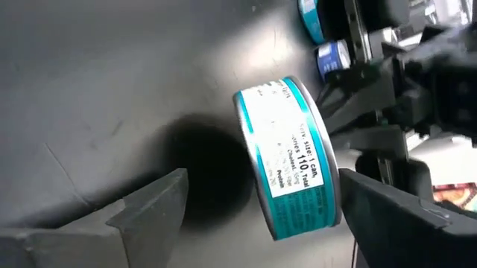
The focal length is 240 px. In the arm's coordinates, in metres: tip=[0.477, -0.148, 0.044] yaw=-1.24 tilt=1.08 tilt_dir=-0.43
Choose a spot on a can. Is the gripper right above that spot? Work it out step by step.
Can: pixel (284, 129)
Spot straight below the gripper: (262, 178)
Error right in the picture ~ -0.007 m (as if seen from straight overhead; perspective puts the point's pixel right of the landing spot)
Error up in the picture ~ 0.017 m
Picture right, in the arm's axes = (cos(yaw), sin(yaw)) = (cos(-1.24), sin(-1.24)) = (0.325, -0.946)
Picture up, in the arm's axes = (-sin(yaw), cos(yaw)) = (0.946, 0.325)
Move = error right * picture right + error up * picture up = -0.007 * (0.325, -0.946) + 0.017 * (0.946, 0.325) = (0.014, 0.012) m
Target = tip + move = (0.477, -0.148) + (0.014, 0.012) = (0.491, -0.136) m
Distance to move = sqrt(0.014**2 + 0.012**2) = 0.018 m
Lined up (within 0.02 m)? 0.018 < 0.02, so yes
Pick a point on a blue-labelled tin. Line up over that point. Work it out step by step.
Blue-labelled tin: pixel (332, 53)
Spot straight below the gripper: (262, 178)
Error right in the picture ~ 0.206 m
Error up in the picture ~ 0.207 m
Picture right, in the arm's axes = (cos(yaw), sin(yaw)) = (cos(-1.24), sin(-1.24)) = (0.325, -0.946)
Picture up, in the arm's axes = (-sin(yaw), cos(yaw)) = (0.946, 0.325)
Move = error right * picture right + error up * picture up = 0.206 * (0.325, -0.946) + 0.207 * (0.946, 0.325) = (0.263, -0.128) m
Target = tip + move = (0.477, -0.148) + (0.263, -0.128) = (0.740, -0.276) m
Distance to move = sqrt(0.263**2 + (-0.128)**2) = 0.292 m
Lined up before the move (within 0.02 m)? 0.292 >= 0.02, so no
